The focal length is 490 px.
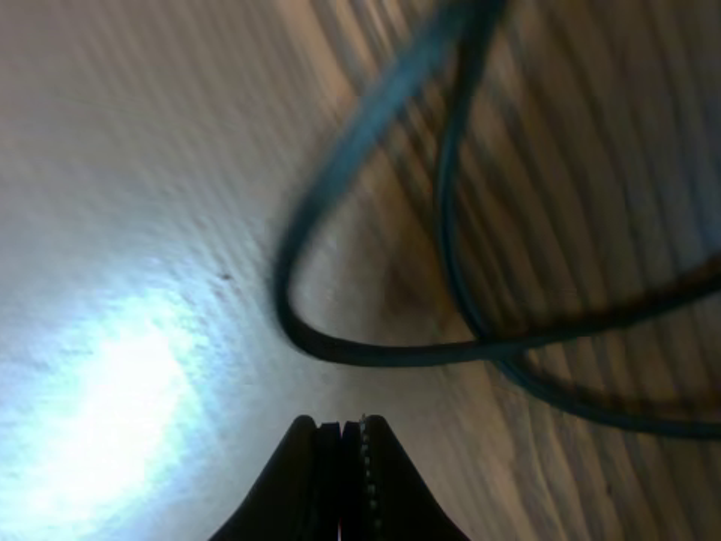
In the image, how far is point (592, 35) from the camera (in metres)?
0.116

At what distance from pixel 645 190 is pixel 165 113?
0.119 m

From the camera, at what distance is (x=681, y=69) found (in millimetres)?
119

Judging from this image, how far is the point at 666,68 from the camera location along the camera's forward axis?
0.389ft

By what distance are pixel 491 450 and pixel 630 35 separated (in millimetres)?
110

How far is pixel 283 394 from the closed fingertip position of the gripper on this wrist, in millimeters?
38

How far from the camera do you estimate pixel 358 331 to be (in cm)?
12.7

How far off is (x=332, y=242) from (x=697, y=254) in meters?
0.094

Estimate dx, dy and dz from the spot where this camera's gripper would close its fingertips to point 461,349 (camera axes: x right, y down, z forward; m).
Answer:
(0.032, -0.013, 0.034)

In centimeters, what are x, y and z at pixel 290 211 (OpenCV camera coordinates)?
(-1.7, -1.5, 12.0)

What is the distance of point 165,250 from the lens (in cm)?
12.1

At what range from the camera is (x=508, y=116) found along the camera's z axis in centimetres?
11.9

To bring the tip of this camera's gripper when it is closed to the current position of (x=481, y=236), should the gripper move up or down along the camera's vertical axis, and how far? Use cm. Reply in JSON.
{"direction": "up", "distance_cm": 4.2}

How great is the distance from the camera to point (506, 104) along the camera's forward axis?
0.388 ft

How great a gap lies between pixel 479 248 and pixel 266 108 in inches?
2.47

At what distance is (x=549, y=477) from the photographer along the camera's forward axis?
138 millimetres

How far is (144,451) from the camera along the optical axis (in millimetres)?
131

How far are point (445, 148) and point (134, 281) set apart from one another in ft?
0.278

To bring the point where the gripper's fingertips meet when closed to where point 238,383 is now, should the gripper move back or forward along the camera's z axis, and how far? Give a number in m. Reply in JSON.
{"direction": "forward", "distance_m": 0.033}

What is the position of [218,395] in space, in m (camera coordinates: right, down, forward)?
(-0.038, 0.034, 0.129)

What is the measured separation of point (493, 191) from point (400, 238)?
0.084 ft

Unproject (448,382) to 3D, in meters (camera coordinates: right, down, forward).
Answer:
(0.023, 0.030, 0.131)
